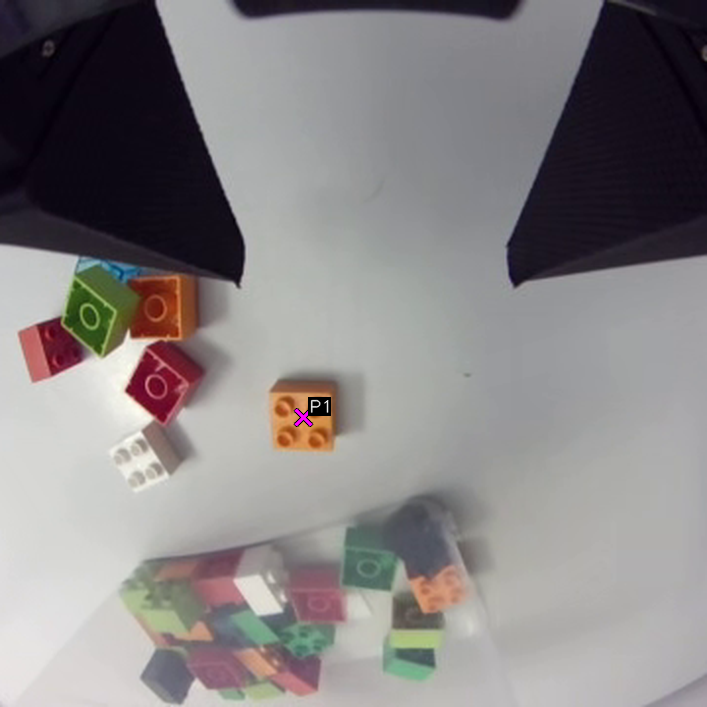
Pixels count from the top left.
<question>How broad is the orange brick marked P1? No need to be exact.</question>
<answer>3 centimetres</answer>
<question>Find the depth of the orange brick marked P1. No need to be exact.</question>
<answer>22 centimetres</answer>
